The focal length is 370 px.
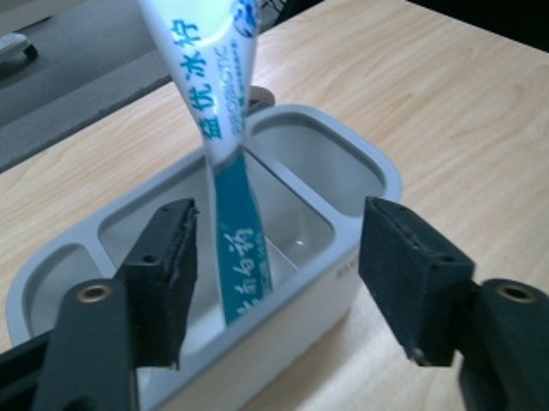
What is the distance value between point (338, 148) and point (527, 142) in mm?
221

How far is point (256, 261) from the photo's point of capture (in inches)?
6.06

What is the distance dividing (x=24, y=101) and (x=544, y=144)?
5.223ft

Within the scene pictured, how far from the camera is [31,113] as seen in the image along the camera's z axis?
1289 millimetres

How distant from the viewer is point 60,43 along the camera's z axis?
5.136ft

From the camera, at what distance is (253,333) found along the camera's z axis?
0.394 feet

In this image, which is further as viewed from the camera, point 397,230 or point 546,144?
point 546,144

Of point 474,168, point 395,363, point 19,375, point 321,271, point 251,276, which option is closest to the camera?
point 19,375

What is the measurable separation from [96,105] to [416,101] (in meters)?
1.26

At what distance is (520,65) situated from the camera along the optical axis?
36.9cm

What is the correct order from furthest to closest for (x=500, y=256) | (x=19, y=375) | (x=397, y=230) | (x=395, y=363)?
(x=500, y=256)
(x=395, y=363)
(x=397, y=230)
(x=19, y=375)

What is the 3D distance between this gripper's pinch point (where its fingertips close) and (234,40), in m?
0.06

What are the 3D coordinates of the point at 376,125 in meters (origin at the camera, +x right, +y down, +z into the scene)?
(0.087, -0.069, 0.329)

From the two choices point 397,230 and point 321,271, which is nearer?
point 397,230

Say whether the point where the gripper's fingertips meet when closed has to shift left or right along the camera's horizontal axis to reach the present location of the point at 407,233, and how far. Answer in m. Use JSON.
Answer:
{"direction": "right", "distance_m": 0.029}

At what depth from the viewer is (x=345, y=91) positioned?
35.8 cm

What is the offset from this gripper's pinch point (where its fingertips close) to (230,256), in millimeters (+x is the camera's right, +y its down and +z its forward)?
(-17, 13, 35)

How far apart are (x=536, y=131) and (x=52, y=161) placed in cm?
41.1

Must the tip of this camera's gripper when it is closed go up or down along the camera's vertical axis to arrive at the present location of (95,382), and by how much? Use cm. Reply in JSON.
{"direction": "down", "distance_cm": 1.6}

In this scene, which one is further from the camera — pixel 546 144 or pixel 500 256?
pixel 546 144

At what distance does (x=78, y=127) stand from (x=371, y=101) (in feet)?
3.91

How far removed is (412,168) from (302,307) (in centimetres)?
18.9

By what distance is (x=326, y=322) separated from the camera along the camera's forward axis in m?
0.21

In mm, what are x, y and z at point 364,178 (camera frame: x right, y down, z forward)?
(39, -12, 166)

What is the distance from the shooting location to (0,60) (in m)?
1.37

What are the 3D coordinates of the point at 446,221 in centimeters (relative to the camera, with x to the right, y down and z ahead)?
(11.9, 1.1, 27.1)

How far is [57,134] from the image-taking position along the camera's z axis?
1.22 meters
